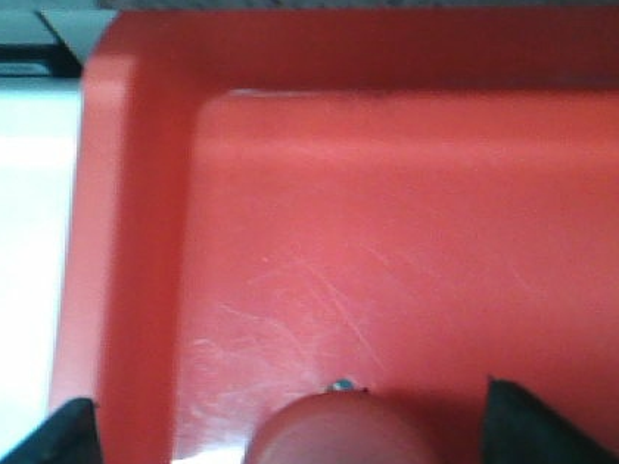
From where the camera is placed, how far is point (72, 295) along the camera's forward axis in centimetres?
17.7

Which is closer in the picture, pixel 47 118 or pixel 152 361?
pixel 152 361

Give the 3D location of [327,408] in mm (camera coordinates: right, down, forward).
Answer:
(3, 31, 126)

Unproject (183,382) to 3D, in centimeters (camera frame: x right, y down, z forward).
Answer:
(-3.4, 4.1, 19.6)

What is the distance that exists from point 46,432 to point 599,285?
0.150m

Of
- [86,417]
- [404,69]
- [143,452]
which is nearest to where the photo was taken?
[86,417]

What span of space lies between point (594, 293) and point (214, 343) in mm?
103

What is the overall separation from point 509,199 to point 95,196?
0.112m

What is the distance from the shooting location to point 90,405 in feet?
0.351

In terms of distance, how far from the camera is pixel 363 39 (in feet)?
0.647

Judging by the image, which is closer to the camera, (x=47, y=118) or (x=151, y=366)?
(x=151, y=366)

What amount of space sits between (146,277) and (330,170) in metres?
0.061

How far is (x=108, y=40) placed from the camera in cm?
19.6

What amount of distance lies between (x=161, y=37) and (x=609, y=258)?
135 mm

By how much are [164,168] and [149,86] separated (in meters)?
0.023

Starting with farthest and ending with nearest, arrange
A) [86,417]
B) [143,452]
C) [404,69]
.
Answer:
[404,69] > [143,452] > [86,417]

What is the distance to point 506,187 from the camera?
205mm

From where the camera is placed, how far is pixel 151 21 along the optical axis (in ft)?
0.651

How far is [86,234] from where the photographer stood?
0.181 m

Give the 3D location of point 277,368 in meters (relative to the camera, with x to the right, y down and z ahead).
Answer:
(-0.009, 0.037, 0.196)

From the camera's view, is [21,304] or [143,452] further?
[21,304]

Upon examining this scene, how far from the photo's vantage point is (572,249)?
199 millimetres

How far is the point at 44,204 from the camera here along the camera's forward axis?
0.710 feet
